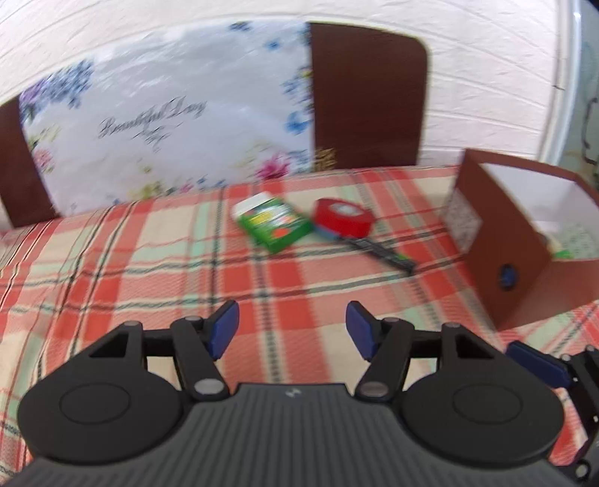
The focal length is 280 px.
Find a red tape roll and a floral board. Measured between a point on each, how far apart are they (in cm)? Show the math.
Red tape roll: pixel (342, 217), depth ≈ 27.3 cm
Floral board: pixel (168, 123), depth ≈ 33.0 cm
Offset in the image plane ≈ 25.6 cm
Depth offset = 33.0 - 27.3 = 5.7 cm
Distance = √(offset in the image plane² + depth offset²) = √(25.6² + 5.7²) = 26.2 cm
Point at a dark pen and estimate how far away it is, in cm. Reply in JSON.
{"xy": [381, 254], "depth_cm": 27.0}
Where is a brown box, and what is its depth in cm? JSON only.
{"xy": [501, 247], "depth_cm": 19.9}
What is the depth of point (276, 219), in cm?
29.2
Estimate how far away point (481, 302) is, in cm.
22.4
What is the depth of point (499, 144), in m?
0.463
